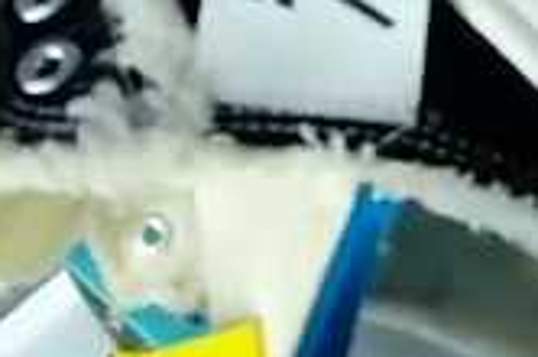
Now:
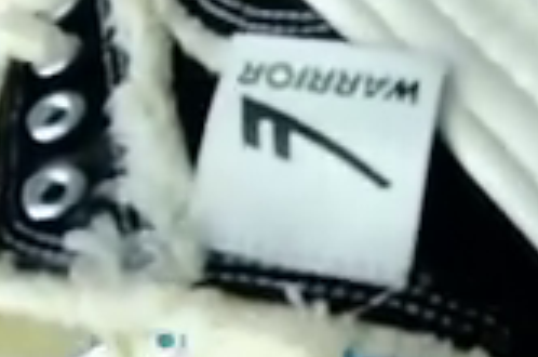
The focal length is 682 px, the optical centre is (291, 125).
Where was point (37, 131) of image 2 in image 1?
[26, 13]
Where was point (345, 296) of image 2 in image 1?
[359, 134]
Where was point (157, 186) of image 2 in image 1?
[157, 46]
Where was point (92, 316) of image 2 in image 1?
[101, 182]
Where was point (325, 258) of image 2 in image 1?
[334, 99]
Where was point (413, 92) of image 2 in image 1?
out of view
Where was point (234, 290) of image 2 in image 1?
[247, 137]
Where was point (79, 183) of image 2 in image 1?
[75, 55]
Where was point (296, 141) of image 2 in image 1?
out of view
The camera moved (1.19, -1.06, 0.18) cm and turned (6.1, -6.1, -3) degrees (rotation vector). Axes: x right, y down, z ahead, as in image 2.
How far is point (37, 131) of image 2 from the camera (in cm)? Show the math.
In image 1: (26, 13)
Lens distortion: too large to triangulate
Depth by eye ≈ 11.9 cm
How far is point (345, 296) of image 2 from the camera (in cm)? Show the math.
In image 1: (359, 134)
Lens distortion: small
Without the rotation = (359, 134) rotated by (-6.1, 6.1, 3) degrees = (432, 213)
Shift in x = 432 - 345 = 87 px
Pixels from centre = 432 - 291 = 141 px
Depth = (focal length · move right - pixels from centre · move ahead) / shift = (682 · 1.19 - 141 · 0.18) / 87 = (811.58 - 25.38) / 87 = 786.2 / 87 = 9.0 cm
